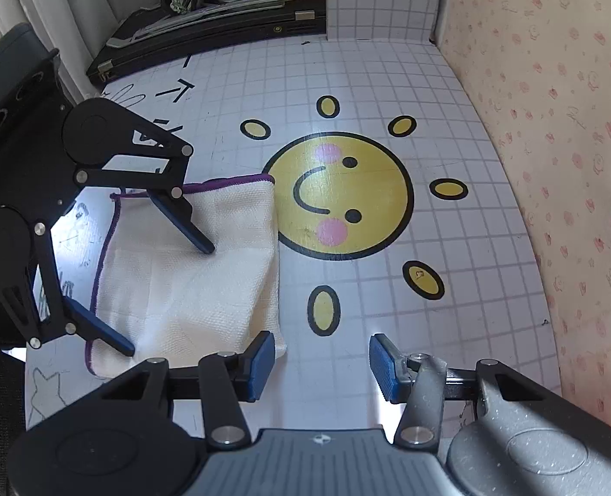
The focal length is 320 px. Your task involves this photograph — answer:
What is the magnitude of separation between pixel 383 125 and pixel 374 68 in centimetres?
8.4

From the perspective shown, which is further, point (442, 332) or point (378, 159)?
point (378, 159)

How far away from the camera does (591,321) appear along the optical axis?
0.150m

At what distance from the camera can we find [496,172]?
0.694 feet

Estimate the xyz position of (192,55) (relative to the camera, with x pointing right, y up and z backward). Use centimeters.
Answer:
(-15.5, 26.3, -36.3)

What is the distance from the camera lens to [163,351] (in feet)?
0.612

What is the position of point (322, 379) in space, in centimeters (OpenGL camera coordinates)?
(0.9, -7.6, -17.7)

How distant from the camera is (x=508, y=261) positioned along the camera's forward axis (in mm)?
182

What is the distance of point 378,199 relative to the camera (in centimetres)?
21.9

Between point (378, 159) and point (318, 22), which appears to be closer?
point (378, 159)

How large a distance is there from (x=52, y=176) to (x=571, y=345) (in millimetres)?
330

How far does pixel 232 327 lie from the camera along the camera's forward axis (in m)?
0.183

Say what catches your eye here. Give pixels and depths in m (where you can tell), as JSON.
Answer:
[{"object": "black case", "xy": [206, 29], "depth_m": 0.331}, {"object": "floral-papered wall", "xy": [577, 179]}]

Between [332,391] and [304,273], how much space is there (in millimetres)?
76

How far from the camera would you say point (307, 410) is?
0.171 m

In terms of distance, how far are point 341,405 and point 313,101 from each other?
245mm

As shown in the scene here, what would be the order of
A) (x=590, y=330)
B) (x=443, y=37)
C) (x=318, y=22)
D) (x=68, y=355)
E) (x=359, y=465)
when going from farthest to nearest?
(x=318, y=22), (x=443, y=37), (x=68, y=355), (x=590, y=330), (x=359, y=465)

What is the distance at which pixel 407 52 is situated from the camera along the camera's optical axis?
28.4cm
